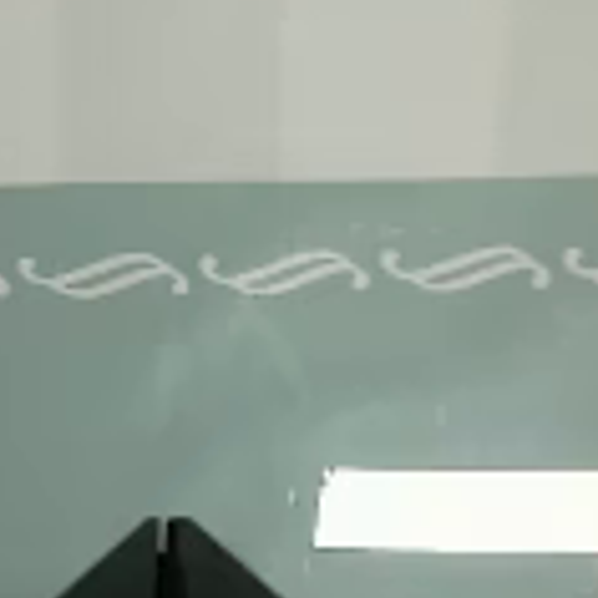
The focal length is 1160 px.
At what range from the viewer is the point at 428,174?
23.7 cm

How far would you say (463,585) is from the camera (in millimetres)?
287

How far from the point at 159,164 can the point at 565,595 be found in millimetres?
150

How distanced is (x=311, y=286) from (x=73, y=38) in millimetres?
71

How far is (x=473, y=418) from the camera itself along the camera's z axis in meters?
0.265

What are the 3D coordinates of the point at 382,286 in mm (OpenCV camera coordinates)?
(17, -3, 247)

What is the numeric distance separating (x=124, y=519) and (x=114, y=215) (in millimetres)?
75

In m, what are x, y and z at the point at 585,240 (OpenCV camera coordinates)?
(0.058, -0.012, 0.249)

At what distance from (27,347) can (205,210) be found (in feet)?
0.159

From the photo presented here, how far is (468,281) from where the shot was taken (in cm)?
24.9

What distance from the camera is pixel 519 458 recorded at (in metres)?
0.273

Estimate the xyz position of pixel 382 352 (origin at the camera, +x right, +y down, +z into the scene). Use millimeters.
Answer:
(18, 12, 254)

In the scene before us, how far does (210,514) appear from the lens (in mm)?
267

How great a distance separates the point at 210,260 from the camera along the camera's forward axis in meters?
0.239

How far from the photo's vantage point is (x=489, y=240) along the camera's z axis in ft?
0.805

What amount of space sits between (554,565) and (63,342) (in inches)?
5.19

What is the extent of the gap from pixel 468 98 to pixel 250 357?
2.73 inches

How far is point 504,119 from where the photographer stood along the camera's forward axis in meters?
0.235
